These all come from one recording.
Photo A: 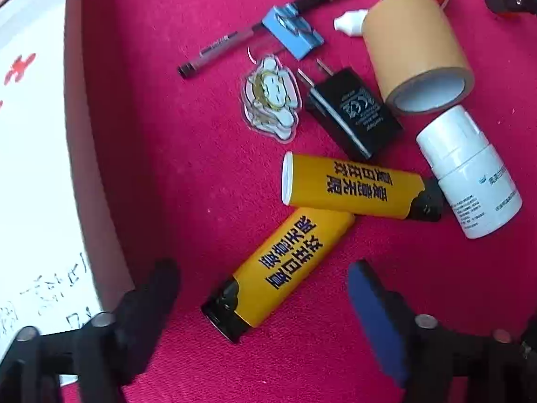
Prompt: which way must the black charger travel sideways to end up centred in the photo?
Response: left

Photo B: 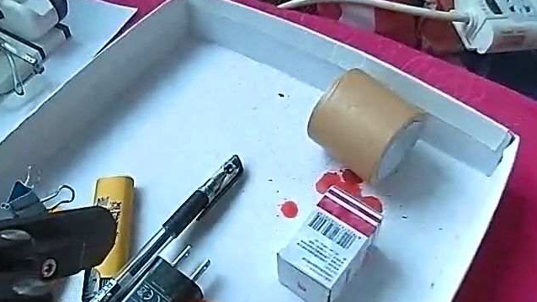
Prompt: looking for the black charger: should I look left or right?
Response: left

